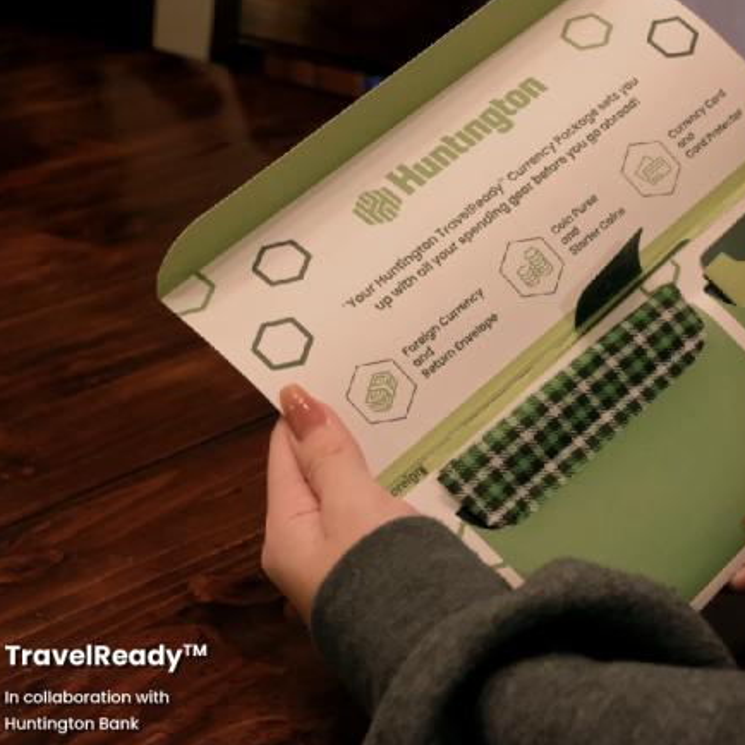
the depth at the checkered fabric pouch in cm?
100.3 cm.
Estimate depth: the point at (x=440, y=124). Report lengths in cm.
103.2 cm.
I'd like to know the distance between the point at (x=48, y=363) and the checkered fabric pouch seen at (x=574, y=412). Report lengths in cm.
41.0 cm.
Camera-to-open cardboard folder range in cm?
102.7 cm.
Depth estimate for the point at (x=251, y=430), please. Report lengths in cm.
120.7 cm.
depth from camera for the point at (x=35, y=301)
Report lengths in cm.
137.7 cm.
